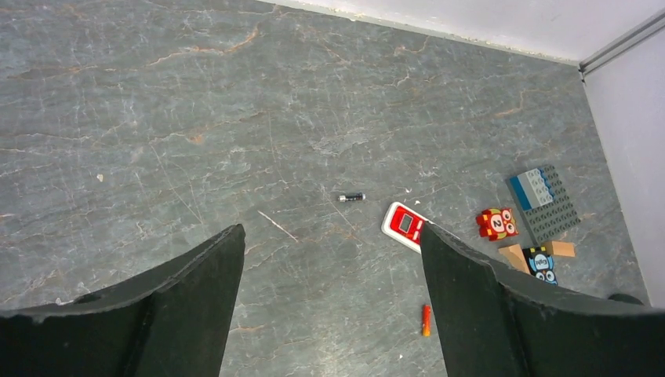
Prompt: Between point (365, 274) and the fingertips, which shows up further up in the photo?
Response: the fingertips

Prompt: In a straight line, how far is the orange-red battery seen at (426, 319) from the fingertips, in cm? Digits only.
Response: 41.1

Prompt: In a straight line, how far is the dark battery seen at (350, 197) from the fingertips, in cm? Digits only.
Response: 36.6

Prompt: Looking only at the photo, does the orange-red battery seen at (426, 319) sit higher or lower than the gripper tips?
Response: lower

